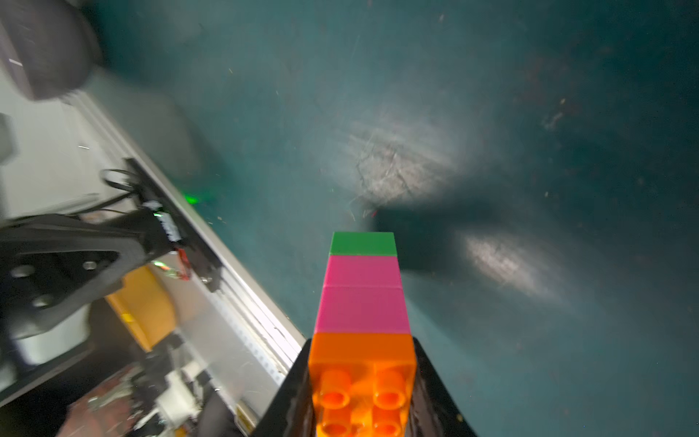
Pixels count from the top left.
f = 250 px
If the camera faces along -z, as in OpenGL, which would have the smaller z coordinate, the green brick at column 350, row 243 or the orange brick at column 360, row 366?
The green brick
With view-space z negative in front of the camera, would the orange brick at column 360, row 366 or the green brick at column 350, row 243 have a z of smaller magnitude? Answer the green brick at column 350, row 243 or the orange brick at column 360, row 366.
The orange brick
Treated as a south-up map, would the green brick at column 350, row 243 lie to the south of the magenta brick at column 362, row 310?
Yes
